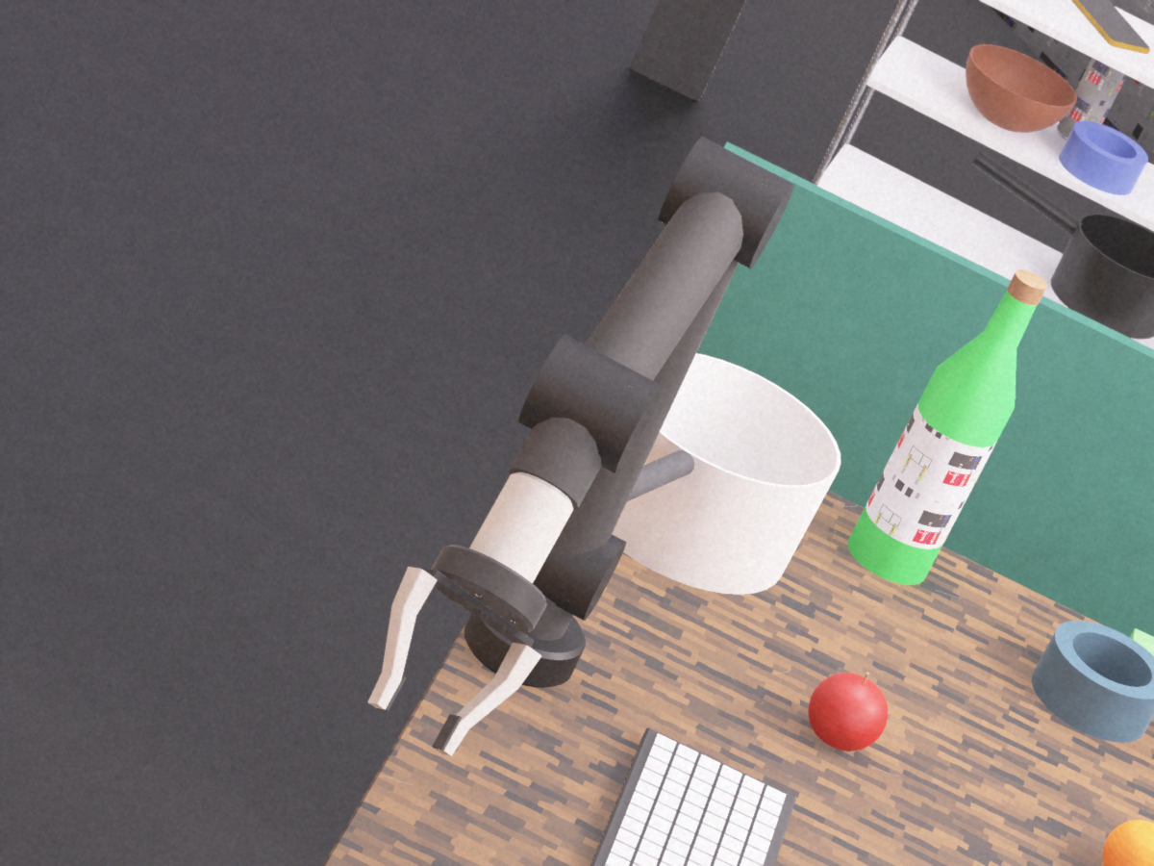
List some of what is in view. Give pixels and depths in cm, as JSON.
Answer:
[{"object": "pot", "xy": [715, 505], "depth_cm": 343.4}]

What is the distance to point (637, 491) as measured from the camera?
3.285 metres

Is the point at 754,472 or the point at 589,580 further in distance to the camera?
the point at 754,472

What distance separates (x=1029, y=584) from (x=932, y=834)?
0.855 meters

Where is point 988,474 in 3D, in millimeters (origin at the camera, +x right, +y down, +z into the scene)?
(408, 41, 4072)

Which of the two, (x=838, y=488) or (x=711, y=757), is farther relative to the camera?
(x=838, y=488)

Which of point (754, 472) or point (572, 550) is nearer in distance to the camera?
point (572, 550)

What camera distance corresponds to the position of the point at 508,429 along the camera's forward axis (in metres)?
5.487

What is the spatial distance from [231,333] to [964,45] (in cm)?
236.6

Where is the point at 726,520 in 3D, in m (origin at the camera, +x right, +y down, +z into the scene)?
(0.125, 0.073, 3.442)

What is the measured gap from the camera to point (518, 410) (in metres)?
5.545

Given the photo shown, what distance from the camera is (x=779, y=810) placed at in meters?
3.193

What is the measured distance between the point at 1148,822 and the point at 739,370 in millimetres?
557

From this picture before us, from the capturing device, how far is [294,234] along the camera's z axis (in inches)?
225.34

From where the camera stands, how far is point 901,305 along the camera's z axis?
13.199 ft

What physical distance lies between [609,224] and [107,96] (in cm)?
79.7

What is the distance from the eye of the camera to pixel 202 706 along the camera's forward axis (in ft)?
15.233

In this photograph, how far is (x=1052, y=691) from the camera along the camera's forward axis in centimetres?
353.7
